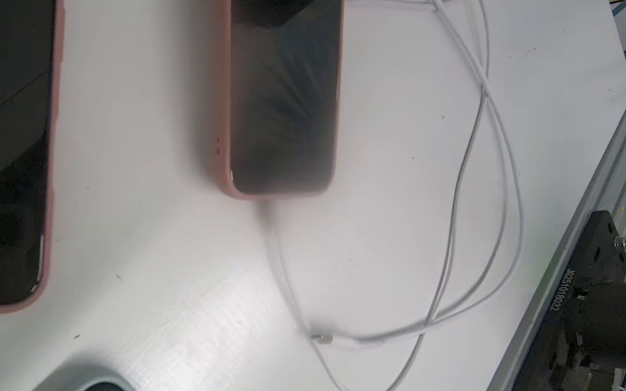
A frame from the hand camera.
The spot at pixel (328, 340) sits 22 centimeters from the camera.
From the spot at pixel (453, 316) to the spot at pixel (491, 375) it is 6 centimeters.
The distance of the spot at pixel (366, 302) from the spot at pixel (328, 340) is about 3 centimeters.
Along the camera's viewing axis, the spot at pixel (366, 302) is 24 centimeters out.
